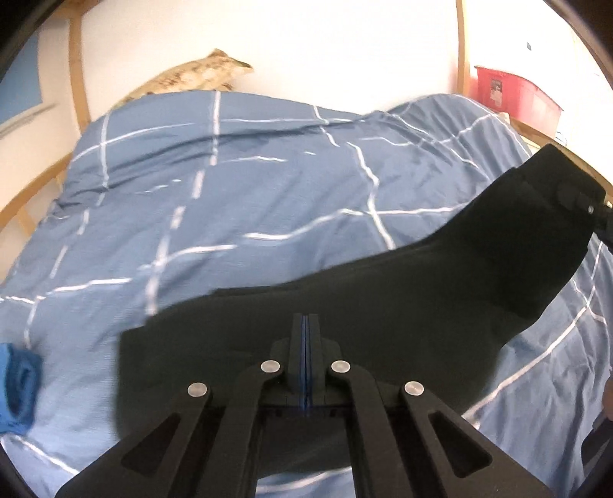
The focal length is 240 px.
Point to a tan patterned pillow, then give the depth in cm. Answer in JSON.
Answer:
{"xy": [192, 76], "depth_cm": 46.4}

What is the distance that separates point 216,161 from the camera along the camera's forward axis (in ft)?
1.611

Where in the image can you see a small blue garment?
(17, 387)

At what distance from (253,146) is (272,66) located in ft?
1.632

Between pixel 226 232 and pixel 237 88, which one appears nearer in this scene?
pixel 226 232

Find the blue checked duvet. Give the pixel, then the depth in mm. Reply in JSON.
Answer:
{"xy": [230, 199], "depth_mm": 338}

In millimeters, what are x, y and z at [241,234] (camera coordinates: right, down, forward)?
(-80, -35, 296)

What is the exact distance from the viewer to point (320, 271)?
25.0 cm

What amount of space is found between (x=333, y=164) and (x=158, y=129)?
47.1 centimetres

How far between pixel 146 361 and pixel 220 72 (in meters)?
0.702

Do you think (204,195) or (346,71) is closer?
(204,195)

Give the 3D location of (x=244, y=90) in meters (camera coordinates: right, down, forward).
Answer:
(-0.241, -0.693, 0.754)

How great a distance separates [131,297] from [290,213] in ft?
0.800

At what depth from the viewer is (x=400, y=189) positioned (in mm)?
376

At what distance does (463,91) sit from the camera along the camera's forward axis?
28.38 inches

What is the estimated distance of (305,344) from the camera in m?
0.096

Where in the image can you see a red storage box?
[513,97]

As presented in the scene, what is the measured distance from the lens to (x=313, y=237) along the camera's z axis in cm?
29.9

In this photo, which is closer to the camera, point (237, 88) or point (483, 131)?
point (483, 131)

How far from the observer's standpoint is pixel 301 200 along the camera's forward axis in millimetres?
336

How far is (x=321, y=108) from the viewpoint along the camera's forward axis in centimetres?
70.7
